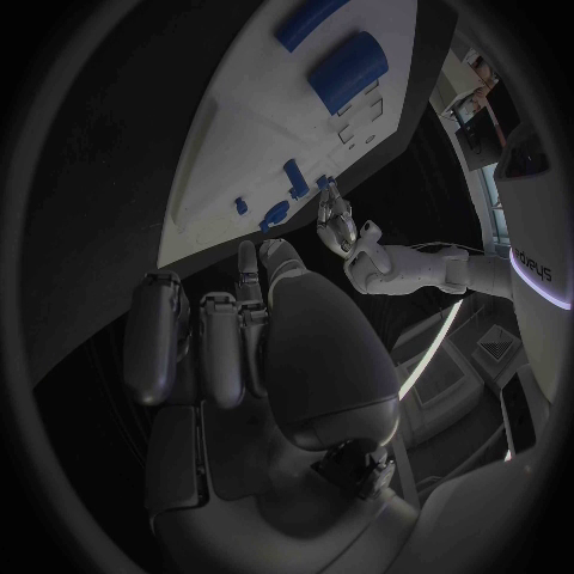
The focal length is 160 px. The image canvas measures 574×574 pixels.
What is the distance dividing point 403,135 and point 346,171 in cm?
21.6

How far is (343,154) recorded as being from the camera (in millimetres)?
250

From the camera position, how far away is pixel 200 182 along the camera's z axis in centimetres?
11.1

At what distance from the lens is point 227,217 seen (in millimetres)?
226

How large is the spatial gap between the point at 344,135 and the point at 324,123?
0.098 feet

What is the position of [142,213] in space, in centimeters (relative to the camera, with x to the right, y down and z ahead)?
(-13.2, -5.5, 11.2)

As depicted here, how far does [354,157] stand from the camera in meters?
0.289

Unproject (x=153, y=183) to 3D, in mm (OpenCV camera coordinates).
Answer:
(-108, -68, 98)

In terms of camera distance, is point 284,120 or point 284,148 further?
point 284,148

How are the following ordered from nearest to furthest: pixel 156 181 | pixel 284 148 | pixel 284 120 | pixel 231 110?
pixel 231 110
pixel 156 181
pixel 284 120
pixel 284 148

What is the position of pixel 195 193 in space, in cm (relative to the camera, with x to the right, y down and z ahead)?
(-7.5, -6.4, 11.7)

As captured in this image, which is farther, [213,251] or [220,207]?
[213,251]

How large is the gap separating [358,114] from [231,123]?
0.149 meters

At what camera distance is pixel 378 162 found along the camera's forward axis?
17.40 inches

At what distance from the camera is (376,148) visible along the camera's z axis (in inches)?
12.30

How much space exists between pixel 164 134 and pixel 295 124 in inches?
4.83

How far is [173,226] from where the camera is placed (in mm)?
156

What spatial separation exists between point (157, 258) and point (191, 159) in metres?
0.156

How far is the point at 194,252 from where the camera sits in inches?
9.83

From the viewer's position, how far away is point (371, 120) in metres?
0.149

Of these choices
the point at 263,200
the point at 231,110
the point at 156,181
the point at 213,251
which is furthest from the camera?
the point at 213,251

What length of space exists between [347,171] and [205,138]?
1.314ft

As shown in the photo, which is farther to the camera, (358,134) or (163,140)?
(358,134)
